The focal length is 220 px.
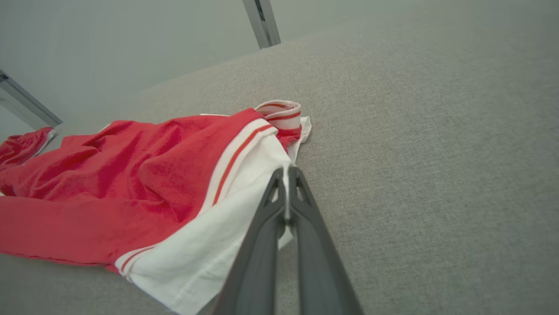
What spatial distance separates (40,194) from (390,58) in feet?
1.432

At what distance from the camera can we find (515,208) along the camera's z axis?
0.133m

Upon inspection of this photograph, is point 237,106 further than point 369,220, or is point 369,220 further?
point 237,106

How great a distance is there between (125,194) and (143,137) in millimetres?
71

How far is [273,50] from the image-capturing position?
0.384m

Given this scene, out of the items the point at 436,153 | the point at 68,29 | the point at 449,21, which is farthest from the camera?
the point at 68,29

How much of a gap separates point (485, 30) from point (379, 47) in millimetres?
123

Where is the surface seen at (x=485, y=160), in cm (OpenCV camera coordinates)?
(15.1, 0.2, 15.4)

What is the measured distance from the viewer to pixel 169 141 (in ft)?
0.751

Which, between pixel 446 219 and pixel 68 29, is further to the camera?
pixel 68 29

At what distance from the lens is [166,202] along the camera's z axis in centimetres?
18.7

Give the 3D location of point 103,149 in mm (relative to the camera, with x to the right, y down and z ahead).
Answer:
(-240, -11, 290)

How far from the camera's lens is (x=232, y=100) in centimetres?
29.4

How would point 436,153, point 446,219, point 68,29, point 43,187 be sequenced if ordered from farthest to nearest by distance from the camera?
point 68,29, point 43,187, point 436,153, point 446,219

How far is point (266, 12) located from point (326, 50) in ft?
1.582

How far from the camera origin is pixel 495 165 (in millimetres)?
150

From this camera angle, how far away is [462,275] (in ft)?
0.408

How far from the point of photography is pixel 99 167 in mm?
235

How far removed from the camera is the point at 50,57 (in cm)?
74.6

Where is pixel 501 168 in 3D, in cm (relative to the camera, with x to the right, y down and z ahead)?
(15.7, 0.7, 14.8)

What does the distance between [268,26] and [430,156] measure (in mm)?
709

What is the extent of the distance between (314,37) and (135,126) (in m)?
0.317

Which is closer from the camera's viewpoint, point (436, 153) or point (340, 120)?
point (436, 153)
